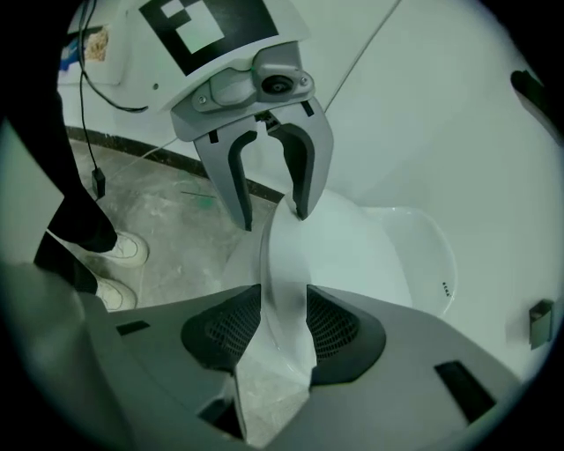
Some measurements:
Q: Identify the one closer to the camera: pixel 361,126 or pixel 304,215.
A: pixel 304,215
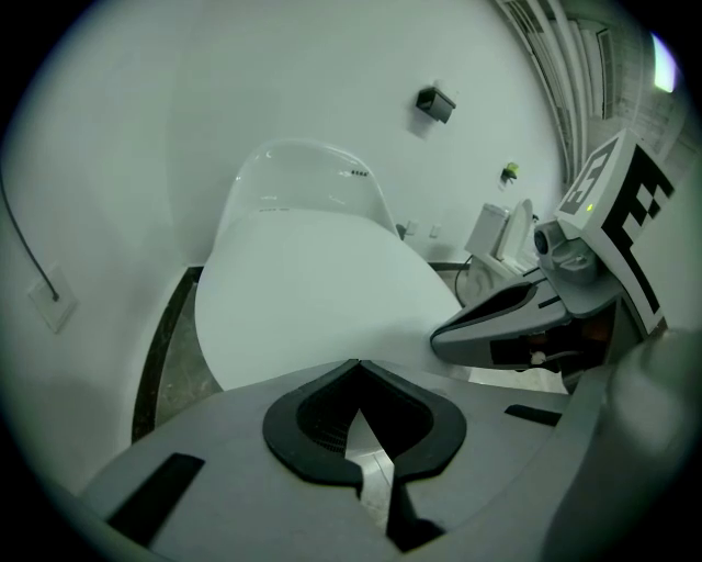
Q: Identify the one closer to the camera: pixel 455,164 or the rounded white housing seen at 307,176.
A: rounded white housing seen at 307,176
